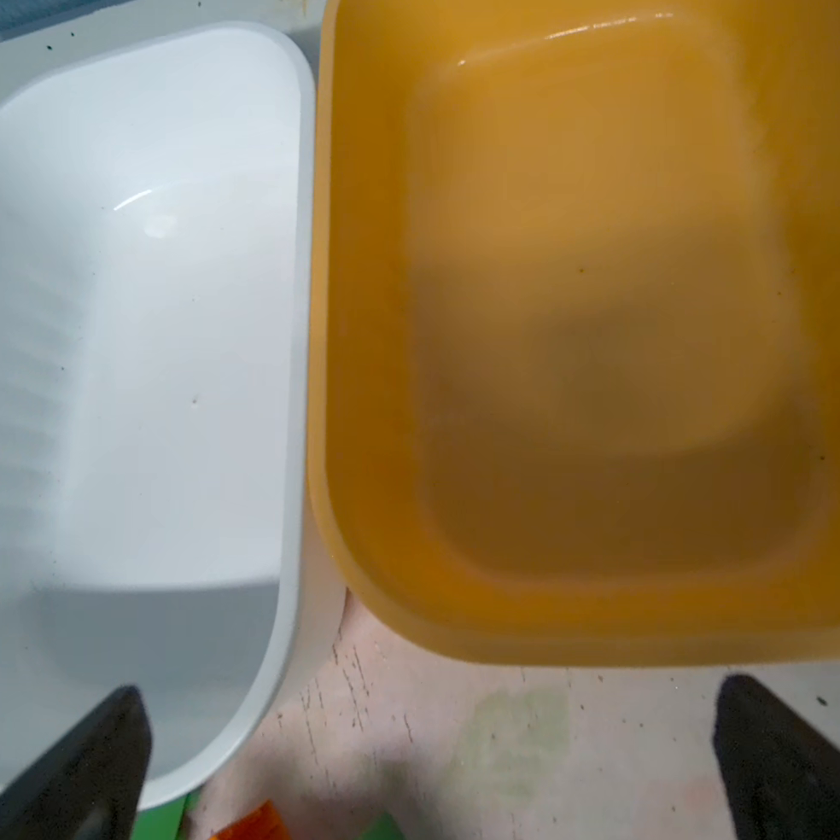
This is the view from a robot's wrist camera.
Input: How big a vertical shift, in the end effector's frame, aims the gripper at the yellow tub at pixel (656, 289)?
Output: up: 0.019 m
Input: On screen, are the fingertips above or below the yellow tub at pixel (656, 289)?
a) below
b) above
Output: a
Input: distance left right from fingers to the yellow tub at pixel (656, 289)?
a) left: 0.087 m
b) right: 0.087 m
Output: b
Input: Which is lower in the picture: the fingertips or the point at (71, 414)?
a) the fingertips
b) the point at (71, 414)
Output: a
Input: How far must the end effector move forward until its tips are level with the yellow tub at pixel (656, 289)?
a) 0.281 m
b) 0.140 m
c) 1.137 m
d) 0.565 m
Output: b
